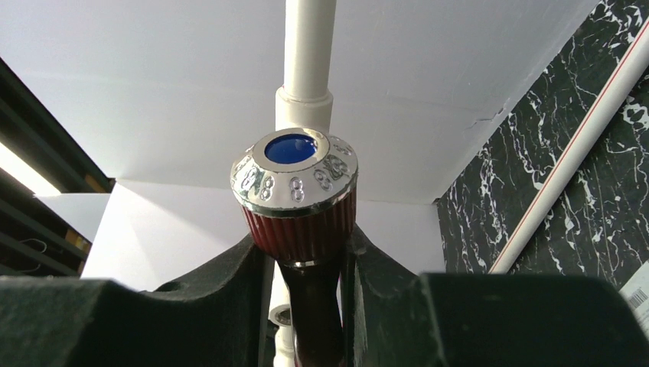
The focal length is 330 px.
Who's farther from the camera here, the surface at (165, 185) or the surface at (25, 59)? surface at (165, 185)
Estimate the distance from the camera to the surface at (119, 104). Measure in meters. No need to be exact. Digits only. 0.70
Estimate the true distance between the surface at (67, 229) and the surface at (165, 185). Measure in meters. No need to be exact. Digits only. 2.08
